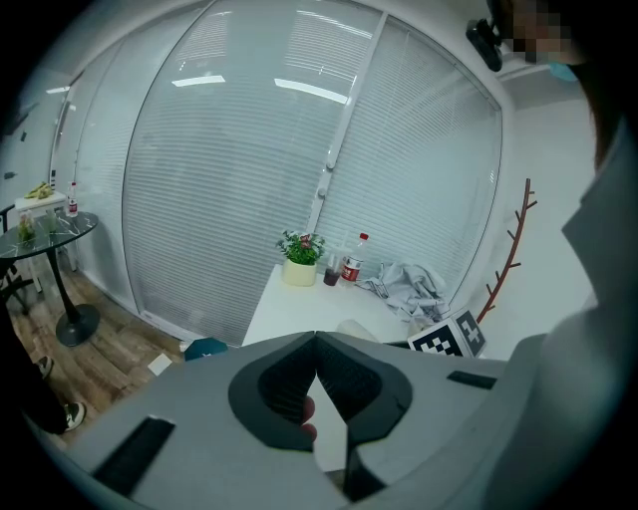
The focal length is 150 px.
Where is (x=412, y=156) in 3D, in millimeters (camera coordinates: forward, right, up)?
(545, 421, 442)

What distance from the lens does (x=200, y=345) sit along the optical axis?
1.903 feet

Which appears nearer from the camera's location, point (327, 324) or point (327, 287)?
point (327, 324)

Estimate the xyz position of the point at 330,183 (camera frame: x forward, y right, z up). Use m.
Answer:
(0.559, 0.045, 0.279)

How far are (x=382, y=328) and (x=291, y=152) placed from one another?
2.250 ft

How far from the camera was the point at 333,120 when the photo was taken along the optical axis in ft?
1.545

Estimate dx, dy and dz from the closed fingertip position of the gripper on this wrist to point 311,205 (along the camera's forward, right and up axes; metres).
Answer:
(0.466, -0.037, 0.246)

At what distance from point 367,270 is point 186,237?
865 millimetres

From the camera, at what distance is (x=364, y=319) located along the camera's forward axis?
0.430 metres

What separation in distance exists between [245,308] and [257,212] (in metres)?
0.483

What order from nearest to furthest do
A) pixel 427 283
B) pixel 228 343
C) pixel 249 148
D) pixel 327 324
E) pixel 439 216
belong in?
1. pixel 327 324
2. pixel 249 148
3. pixel 427 283
4. pixel 439 216
5. pixel 228 343

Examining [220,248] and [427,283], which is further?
[220,248]

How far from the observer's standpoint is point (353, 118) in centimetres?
47.5

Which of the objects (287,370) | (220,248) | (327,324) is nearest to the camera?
(287,370)

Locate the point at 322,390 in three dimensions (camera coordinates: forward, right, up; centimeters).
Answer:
(19.9, 0.6, -22.8)

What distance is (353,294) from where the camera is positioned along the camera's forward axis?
0.569 metres

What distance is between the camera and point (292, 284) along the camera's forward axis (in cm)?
49.9

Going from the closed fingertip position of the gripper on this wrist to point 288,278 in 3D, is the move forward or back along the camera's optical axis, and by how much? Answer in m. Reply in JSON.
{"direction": "forward", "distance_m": 0.385}

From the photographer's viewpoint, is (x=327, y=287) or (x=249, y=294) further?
(x=249, y=294)

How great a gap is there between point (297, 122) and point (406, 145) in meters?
0.475

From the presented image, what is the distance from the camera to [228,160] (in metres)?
0.487

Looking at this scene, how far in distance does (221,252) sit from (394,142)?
0.895 meters

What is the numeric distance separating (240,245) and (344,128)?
2.079ft

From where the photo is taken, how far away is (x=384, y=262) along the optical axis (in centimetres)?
67.6

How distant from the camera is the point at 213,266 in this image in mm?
616

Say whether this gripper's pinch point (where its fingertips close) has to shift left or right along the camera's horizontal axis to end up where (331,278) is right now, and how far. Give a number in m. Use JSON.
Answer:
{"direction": "right", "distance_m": 0.040}

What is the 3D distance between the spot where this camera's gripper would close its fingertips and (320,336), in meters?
0.017
